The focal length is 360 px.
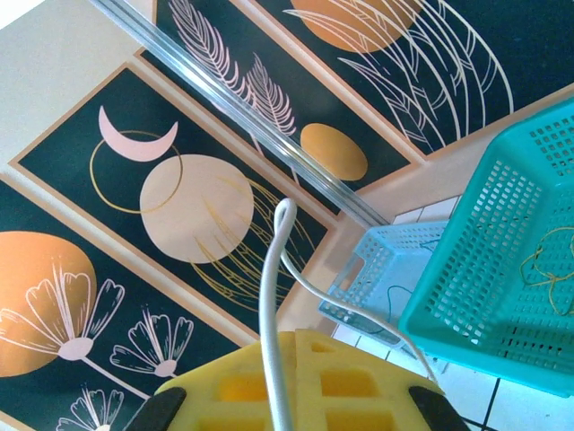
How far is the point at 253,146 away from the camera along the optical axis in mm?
872

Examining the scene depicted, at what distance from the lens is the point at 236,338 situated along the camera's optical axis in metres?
0.772

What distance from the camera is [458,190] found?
2.291 feet

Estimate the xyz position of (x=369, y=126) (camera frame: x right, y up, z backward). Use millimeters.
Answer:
(161, 182, -693)

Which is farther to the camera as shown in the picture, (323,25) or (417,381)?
(323,25)

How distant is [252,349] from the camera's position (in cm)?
7.9

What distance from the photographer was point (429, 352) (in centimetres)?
35.8

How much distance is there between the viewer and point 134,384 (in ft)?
2.253

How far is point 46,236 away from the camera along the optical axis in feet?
2.229

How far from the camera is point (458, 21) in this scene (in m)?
0.453

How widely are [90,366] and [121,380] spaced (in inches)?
2.50

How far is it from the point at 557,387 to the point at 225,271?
0.639m

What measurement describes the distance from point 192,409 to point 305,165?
848mm

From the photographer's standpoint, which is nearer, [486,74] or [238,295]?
[486,74]

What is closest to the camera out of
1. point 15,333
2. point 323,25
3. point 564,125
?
point 564,125

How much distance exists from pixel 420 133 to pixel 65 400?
2.656 feet

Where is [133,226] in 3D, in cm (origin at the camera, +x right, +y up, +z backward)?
(-32.3, -1.6, -74.2)
